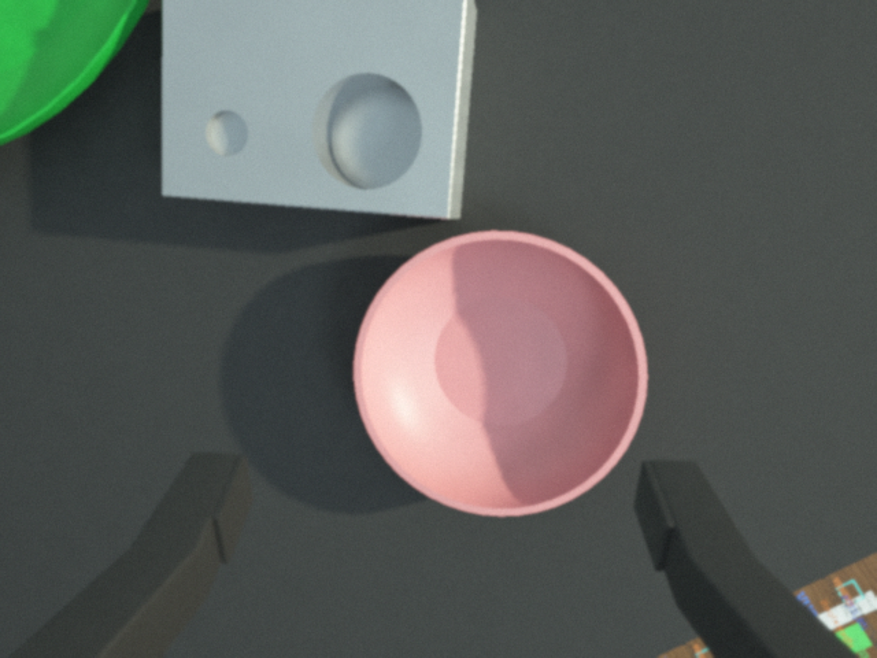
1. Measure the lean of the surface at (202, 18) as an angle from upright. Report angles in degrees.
90 deg
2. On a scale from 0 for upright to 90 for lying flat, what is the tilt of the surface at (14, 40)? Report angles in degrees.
90 deg
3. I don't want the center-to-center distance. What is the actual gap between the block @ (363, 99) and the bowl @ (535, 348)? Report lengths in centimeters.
0.7 cm
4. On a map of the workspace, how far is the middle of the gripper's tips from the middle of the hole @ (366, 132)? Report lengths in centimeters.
8.8 cm
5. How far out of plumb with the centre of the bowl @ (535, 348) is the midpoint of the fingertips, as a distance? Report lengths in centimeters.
1.3 cm
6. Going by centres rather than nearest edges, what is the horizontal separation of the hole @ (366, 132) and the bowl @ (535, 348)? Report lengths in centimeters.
10.0 cm
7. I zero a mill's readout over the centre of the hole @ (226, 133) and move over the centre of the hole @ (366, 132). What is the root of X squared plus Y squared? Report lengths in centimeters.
5.2 cm
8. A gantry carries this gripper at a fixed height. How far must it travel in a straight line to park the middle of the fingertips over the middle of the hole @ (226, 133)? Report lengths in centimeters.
12.2 cm
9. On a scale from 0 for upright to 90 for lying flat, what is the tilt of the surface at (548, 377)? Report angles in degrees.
90 deg
